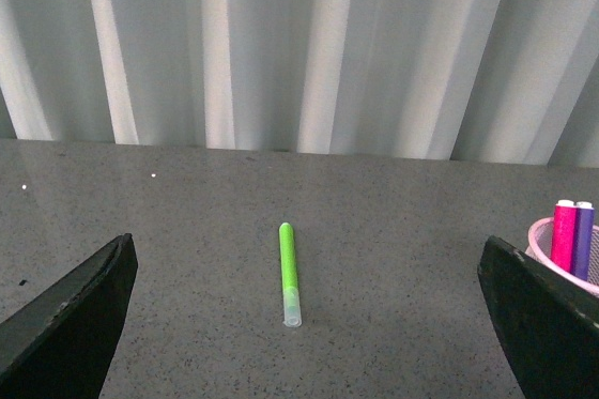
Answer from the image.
**Question:** how much further does the gripper need to advance to be level with the cup at pixel column 598, row 264
Report lengths in mm.
**Answer:** 222 millimetres

**Question:** What lateral offset do the fingertips have to make up to be aligned with the cup at pixel column 598, row 264? Report lengths in mm.
**Answer:** right 308 millimetres

